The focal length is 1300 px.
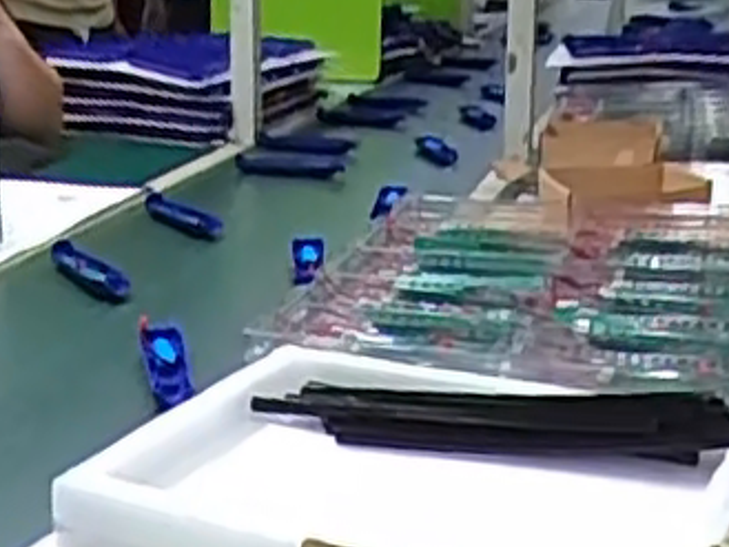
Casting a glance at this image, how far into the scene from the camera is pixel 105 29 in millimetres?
2847

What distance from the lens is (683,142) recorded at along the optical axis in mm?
1665

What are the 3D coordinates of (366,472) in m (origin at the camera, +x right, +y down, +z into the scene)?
(0.001, 0.127, 0.827)

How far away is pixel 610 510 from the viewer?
0.796m

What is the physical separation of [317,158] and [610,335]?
860 millimetres

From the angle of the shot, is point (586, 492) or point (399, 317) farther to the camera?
point (399, 317)

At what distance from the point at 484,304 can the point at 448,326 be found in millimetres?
86

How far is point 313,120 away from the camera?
2.058 metres

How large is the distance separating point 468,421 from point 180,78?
3.908 ft

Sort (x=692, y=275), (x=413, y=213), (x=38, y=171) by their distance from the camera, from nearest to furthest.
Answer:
(x=692, y=275) < (x=413, y=213) < (x=38, y=171)

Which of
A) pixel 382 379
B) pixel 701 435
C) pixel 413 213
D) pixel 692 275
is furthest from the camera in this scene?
pixel 413 213

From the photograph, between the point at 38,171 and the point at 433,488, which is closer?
the point at 433,488

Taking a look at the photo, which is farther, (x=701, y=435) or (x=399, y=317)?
(x=399, y=317)

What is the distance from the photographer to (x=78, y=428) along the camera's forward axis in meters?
0.949

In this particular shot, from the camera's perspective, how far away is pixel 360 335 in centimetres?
100.0

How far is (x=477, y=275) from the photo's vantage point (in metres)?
1.176

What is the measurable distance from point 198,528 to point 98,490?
0.231 feet

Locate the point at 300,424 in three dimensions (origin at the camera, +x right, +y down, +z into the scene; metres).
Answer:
(-0.042, 0.099, 0.853)

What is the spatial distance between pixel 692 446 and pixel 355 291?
39.6 cm

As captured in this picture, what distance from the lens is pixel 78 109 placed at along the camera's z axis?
187.5 centimetres

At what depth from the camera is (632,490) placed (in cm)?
79.0

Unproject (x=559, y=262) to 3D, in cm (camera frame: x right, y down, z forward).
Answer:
(17.8, -1.0, 120.3)

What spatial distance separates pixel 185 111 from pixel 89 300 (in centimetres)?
73.3
